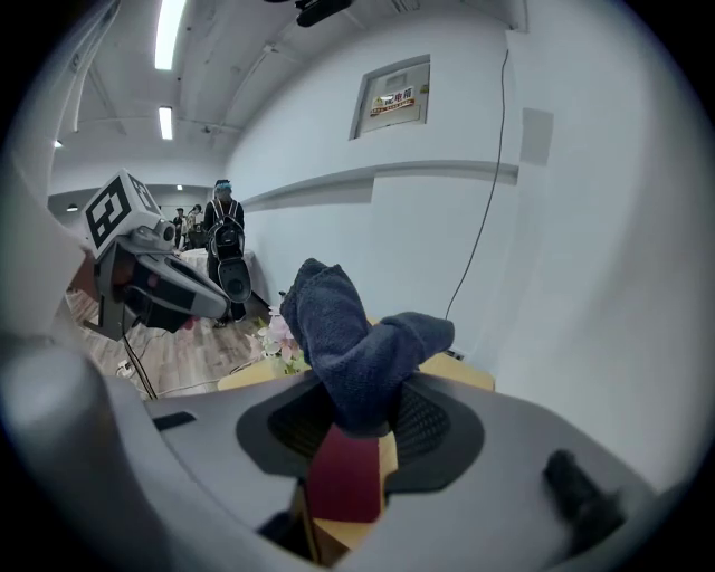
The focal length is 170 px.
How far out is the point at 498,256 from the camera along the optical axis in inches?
21.34

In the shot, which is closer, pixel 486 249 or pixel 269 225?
pixel 486 249

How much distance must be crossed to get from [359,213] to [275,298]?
5.104ft

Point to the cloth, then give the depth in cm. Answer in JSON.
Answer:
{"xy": [346, 334], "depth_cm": 9.4}

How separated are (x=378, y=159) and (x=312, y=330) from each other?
0.939 metres

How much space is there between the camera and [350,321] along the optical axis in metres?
0.099

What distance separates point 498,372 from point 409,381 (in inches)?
25.32

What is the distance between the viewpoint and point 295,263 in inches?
62.40

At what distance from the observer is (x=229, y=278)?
148.2 cm

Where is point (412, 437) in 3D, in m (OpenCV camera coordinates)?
(0.026, 0.075, 0.065)

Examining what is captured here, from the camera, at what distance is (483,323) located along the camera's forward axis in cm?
61.0

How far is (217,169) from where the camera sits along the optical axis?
2815 mm

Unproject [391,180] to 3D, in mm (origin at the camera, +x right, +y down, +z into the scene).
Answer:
(164, -535, 775)

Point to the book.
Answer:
(344, 479)

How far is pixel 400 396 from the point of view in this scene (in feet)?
0.262

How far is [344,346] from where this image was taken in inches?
3.53

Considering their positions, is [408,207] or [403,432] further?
[408,207]

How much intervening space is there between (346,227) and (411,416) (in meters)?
1.162
